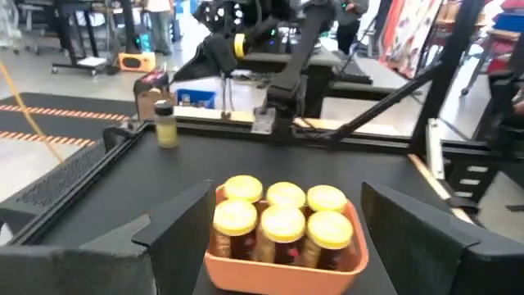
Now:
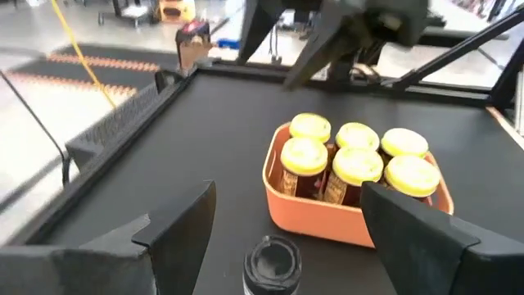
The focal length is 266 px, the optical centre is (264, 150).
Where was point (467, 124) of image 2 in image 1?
[392, 171]
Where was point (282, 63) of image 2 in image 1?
[232, 117]
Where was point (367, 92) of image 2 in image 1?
[306, 144]
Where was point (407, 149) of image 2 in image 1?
[326, 205]
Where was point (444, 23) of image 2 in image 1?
[371, 81]
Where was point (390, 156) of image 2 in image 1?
[314, 212]
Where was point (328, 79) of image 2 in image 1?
[272, 133]
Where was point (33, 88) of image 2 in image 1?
out of view
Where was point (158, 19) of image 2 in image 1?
[117, 68]
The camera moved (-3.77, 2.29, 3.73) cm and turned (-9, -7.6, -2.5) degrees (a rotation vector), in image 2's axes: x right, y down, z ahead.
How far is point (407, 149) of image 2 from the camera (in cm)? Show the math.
Match in image 1: (326, 205)
Lens distortion: small
With the camera's turn undone = (326, 205) rotated by (9, 7.6, 2.5) degrees = (361, 167)
Parallax in x = 361 - 407 = -46 px
Pixels from centre = 361 - 264 = 97 px
Depth = (focal length * move right - pixels from centre * move ahead) / parallax = (266 * (-3.77) - 97 * 3.73) / (-46) = (-1002.82 - 361.81) / (-46) = -1364.63 / (-46) = 29.7 cm
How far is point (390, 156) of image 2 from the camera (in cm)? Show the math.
Match in image 1: (314, 212)
Lens distortion: small
With the camera's turn undone = (314, 212) rotated by (9, 7.6, 2.5) degrees = (348, 173)
Parallax in x = 348 - 390 = -42 px
Pixels from centre = 348 - 264 = 84 px
Depth = (focal length * move right - pixels from centre * move ahead) / parallax = (266 * (-3.77) - 84 * 3.73) / (-42) = (-1002.82 - 313.32) / (-42) = -1316.14 / (-42) = 31.3 cm
